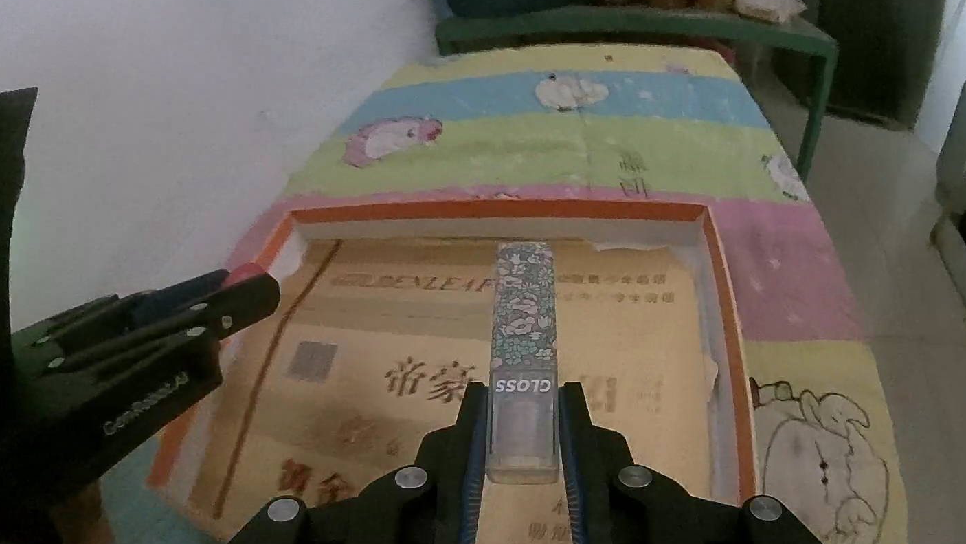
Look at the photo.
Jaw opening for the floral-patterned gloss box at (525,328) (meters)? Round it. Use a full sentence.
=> The physical width of the floral-patterned gloss box at (525,328) comes out to 0.02 meters.
